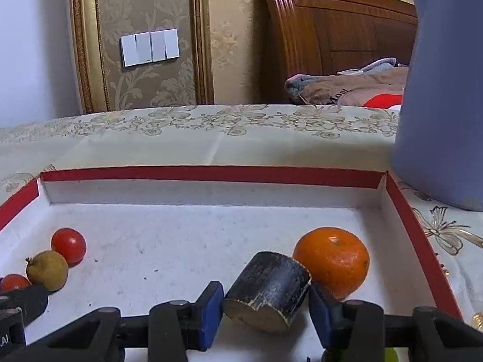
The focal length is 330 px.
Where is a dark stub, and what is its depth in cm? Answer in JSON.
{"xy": [269, 297], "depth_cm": 12.9}
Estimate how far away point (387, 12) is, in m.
1.375
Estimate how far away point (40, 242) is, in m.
0.226
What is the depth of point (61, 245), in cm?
19.6
